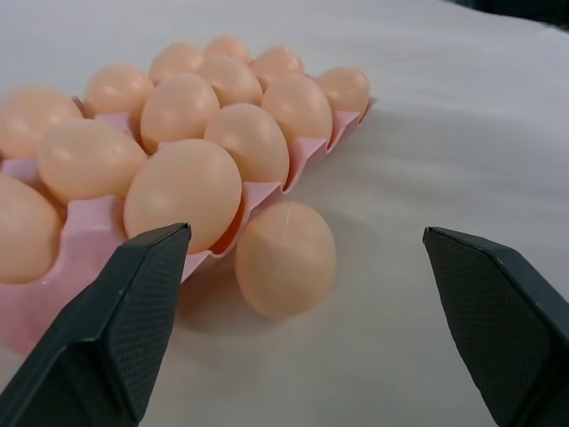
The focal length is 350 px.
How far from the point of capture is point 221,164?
139mm

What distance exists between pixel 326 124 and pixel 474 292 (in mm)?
151

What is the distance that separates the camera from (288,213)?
0.146 m

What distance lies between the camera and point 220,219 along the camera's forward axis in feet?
0.445

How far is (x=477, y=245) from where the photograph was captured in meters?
0.079

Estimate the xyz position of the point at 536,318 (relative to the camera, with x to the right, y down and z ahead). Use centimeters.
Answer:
(4.4, 1.8, 6.0)

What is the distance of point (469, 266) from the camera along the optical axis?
8.0cm

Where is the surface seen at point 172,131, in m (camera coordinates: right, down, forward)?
(-0.056, -0.043, 0.178)

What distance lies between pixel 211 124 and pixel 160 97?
0.035 m

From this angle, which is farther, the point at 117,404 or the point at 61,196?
the point at 61,196

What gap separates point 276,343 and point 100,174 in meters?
0.100

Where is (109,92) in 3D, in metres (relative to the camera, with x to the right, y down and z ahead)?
(-0.096, -0.068, 0.193)

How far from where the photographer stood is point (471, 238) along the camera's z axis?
0.087 m

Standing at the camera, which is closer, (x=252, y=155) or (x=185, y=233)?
(x=185, y=233)

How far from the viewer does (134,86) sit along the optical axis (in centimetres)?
19.7

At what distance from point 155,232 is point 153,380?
3.5 centimetres

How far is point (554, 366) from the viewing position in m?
0.058

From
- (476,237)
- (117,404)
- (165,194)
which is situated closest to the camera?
(117,404)

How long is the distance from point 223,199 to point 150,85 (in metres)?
0.115

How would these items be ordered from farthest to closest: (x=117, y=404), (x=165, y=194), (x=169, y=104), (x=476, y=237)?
1. (x=169, y=104)
2. (x=165, y=194)
3. (x=476, y=237)
4. (x=117, y=404)

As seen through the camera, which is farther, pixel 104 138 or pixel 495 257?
pixel 104 138

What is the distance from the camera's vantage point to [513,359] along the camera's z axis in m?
0.066
